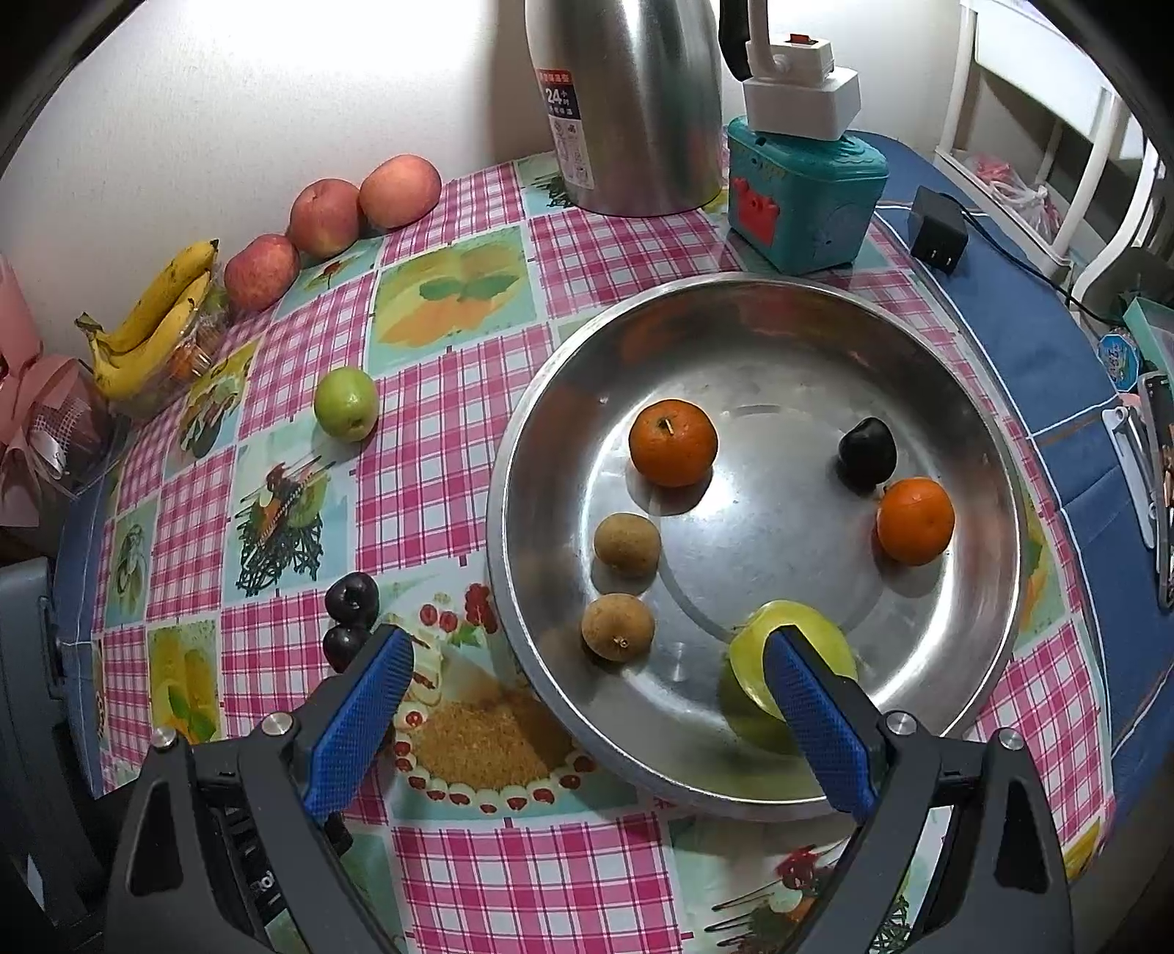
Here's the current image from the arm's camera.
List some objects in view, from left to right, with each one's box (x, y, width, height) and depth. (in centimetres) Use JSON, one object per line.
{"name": "red peach", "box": [224, 234, 75, 78], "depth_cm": 28.9}
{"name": "red peach", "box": [287, 178, 73, 80], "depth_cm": 28.9}
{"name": "green apple", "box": [313, 367, 66, 75], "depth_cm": 20.8}
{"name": "red peach", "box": [359, 154, 83, 75], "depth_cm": 28.4}
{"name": "round metal tray", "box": [488, 274, 537, 546], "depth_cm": 20.5}
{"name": "brown longan", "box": [581, 593, 74, 70], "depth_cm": 15.5}
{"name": "brown longan", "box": [594, 513, 67, 65], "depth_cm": 16.8}
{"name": "teal plastic box", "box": [727, 117, 161, 157], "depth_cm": 17.8}
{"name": "green apple", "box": [729, 600, 129, 120], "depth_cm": 14.2}

